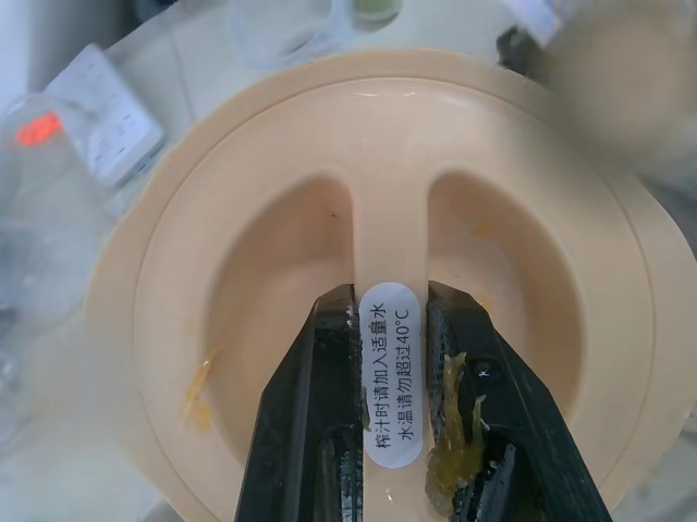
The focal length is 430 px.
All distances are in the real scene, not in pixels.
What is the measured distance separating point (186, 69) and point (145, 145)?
99 mm

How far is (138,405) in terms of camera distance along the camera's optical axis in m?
0.104

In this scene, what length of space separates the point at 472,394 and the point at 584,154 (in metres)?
0.068

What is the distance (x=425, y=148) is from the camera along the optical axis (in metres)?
0.101

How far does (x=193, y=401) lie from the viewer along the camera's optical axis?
0.346ft

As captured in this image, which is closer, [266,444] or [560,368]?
[266,444]

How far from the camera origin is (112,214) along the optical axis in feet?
1.484

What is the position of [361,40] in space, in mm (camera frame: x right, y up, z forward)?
(16, 215, 412)

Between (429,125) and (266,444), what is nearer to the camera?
(266,444)

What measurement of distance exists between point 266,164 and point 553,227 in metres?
0.069

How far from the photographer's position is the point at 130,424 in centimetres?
10.3

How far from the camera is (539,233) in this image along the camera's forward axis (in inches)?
3.97

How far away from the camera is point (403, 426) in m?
0.095

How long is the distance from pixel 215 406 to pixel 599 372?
9.2cm

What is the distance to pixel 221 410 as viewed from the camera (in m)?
0.107

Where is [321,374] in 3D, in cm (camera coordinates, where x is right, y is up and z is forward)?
(-0.4, -1.8, 6.9)

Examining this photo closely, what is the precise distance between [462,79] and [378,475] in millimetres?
93

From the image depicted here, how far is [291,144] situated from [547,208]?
6.2 centimetres

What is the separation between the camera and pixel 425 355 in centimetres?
9.2

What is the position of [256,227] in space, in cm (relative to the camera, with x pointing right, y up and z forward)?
(-2.2, 0.9, 10.7)
